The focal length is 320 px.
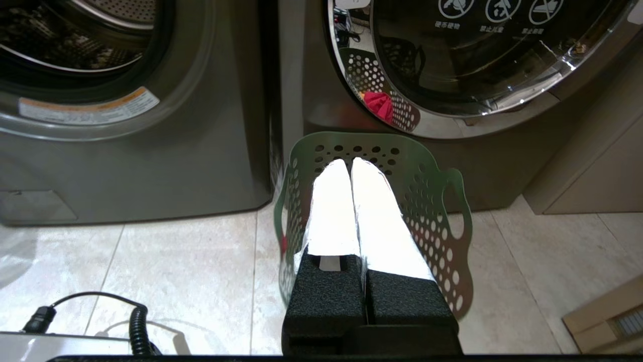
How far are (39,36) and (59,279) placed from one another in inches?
22.82

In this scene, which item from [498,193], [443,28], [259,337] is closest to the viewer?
[443,28]

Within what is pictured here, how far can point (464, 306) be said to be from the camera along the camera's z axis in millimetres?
452

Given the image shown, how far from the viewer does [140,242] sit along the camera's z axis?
0.790 meters

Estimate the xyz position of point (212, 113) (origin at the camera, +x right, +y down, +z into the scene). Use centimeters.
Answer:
(-21.1, -12.4, 62.2)

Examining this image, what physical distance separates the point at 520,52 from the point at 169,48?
0.607 metres

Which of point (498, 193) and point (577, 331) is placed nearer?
point (577, 331)

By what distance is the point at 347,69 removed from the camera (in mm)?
545

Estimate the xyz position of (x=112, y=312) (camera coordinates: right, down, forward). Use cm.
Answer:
(-44.4, 28.2, 67.9)

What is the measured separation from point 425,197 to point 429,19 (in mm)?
313

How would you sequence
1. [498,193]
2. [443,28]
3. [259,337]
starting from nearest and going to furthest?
[443,28], [259,337], [498,193]

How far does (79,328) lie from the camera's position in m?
0.655

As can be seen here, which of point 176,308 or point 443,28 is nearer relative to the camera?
point 443,28

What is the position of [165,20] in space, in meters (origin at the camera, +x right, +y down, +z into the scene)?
(-0.253, -0.254, 0.520)

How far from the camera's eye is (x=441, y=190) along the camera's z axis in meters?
0.574

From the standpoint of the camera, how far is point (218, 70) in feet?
1.843

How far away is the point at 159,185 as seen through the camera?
2.403ft

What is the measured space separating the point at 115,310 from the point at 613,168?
1200 mm

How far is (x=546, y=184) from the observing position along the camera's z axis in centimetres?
89.3

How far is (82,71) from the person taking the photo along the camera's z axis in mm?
629

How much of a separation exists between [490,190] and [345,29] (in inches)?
23.60

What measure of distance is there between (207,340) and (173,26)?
0.591m
